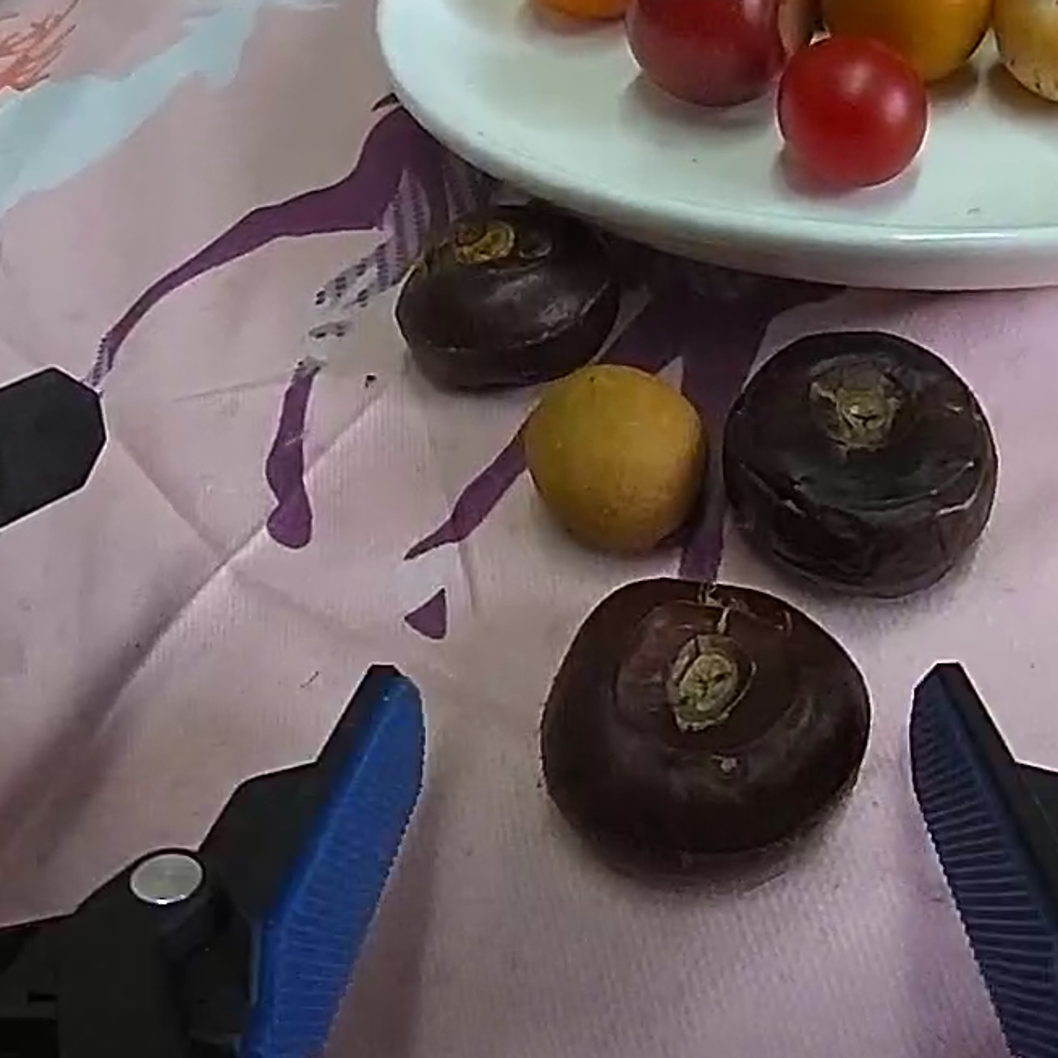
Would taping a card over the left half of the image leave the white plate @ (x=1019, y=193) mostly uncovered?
Yes
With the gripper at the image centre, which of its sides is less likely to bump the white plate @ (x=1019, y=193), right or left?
Left
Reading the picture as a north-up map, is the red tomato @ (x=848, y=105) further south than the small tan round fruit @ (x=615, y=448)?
No
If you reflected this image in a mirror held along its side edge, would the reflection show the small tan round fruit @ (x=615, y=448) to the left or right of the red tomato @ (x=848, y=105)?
Right
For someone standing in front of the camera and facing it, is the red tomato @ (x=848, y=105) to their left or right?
Left
